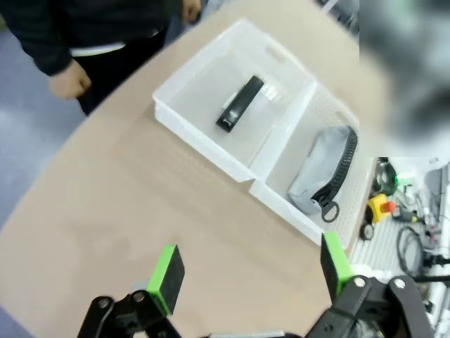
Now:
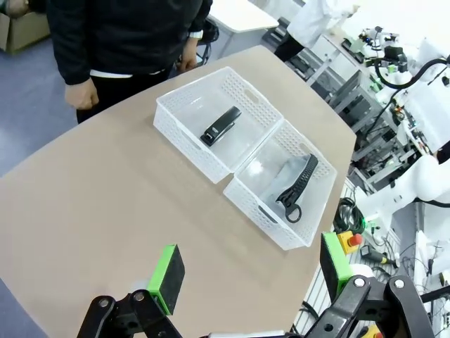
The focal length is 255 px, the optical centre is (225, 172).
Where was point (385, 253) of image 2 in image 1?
[415, 211]
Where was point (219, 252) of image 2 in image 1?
[248, 263]
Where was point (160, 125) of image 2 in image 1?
[164, 121]
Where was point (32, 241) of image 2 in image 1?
[52, 293]
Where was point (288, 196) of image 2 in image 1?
[325, 194]
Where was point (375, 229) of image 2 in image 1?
[407, 186]
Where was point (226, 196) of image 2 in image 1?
[252, 195]
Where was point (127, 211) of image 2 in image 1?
[143, 239]
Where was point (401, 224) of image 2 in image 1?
hidden
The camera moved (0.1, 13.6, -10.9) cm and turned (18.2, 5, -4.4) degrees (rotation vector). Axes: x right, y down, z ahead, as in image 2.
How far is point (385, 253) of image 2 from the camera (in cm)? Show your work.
In image 1: (415, 211)
Lens distortion: too large to triangulate
Depth by eye ≈ 91.9 cm
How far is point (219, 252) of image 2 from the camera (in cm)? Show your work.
In image 1: (248, 263)
Lens distortion: small
With the camera's turn undone = (248, 263) rotated by (-18.2, -5, 4.4) degrees = (216, 371)
Shift in y = 371 - 252 = 119 px
Pixels from centre = 371 - 172 = 199 px
Depth = (focal length · move down - pixels from centre · move ahead) / shift = (255 · 13.6 - 199 · (-10.9)) / 119 = (3468 - (-2169.1)) / 119 = 5637.1 / 119 = 47.4 cm
